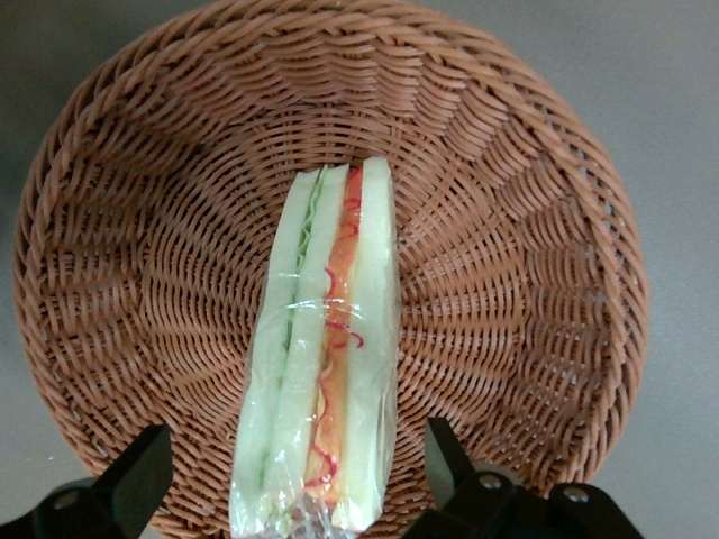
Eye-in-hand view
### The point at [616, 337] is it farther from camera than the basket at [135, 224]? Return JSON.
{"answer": false}

